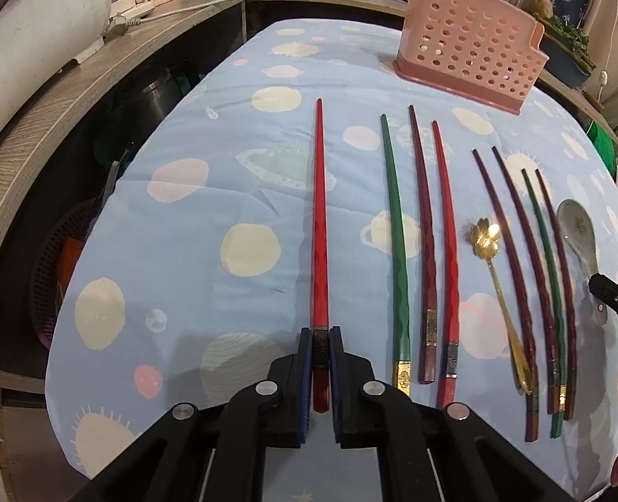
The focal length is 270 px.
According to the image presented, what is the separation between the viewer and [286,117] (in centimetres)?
21.0

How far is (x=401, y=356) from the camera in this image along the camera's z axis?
12.7 cm

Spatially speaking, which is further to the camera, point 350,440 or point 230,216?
point 230,216

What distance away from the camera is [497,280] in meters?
0.149

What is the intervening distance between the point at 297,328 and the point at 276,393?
0.061 metres

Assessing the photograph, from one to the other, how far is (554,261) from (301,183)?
21.5 cm

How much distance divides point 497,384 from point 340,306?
108 millimetres

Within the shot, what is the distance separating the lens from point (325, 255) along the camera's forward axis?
0.150 metres

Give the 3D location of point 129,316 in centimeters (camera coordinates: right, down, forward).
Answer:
(-10.6, 3.7, 13.2)

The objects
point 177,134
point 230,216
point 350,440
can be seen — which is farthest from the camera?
point 177,134

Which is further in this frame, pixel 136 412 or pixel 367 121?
pixel 367 121

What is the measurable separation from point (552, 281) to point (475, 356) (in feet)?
0.334

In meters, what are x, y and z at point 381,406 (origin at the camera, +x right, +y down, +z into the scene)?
(0.021, 0.044, 0.067)

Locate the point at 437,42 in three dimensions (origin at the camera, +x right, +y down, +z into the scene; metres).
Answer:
(0.136, -0.231, 0.209)

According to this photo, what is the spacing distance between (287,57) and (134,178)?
228mm

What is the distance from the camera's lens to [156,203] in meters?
0.167

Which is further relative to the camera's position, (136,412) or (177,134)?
(177,134)

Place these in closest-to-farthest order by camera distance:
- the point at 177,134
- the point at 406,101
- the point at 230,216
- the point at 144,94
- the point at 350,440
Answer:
the point at 350,440 → the point at 230,216 → the point at 177,134 → the point at 406,101 → the point at 144,94

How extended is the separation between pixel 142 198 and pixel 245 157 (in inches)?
3.22

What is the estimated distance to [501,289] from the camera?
0.147 meters

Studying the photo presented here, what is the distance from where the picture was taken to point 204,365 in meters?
0.123

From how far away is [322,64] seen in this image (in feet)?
0.866

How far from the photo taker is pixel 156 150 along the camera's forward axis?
0.633ft
